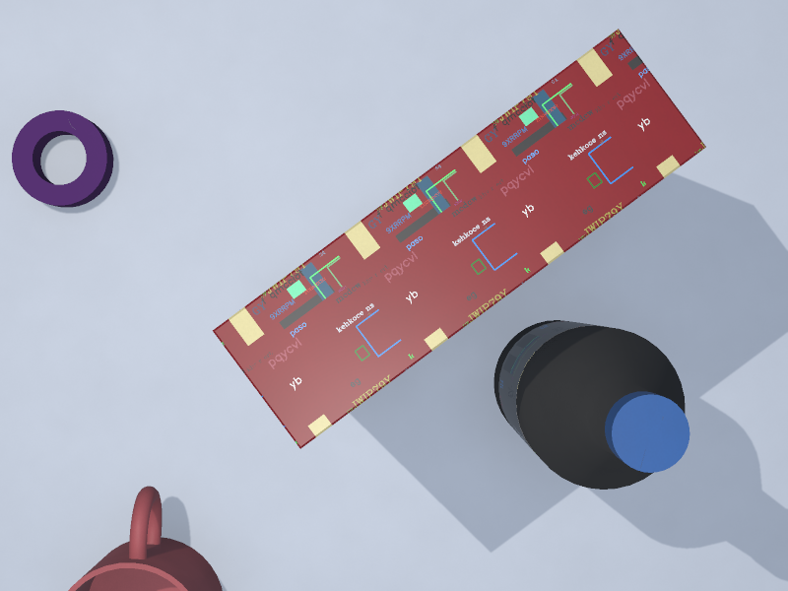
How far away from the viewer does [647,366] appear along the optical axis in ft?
1.988

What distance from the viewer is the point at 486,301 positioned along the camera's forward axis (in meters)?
0.538

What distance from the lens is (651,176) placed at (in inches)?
21.19

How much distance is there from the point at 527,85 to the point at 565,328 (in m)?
0.198

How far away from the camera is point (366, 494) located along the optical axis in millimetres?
820

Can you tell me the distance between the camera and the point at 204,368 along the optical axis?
82.0 centimetres

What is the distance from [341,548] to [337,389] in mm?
305

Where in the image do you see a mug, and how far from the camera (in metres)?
(150,558), 0.758 metres

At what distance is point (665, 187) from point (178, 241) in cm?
29.7

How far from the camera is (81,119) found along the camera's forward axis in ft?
2.627

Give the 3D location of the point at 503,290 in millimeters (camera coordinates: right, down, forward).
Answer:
(44, -2, 538)

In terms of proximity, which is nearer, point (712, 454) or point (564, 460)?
point (564, 460)

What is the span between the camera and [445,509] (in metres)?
0.820

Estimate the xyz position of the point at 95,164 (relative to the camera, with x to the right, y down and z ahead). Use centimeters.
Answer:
(-17.7, -7.8, 80.1)

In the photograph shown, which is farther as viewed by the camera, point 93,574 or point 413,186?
point 93,574

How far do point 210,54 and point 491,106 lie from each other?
173 mm

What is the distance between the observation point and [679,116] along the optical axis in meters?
0.538

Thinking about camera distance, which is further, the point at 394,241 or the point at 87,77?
the point at 87,77

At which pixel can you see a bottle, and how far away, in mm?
[593,402], 575 mm
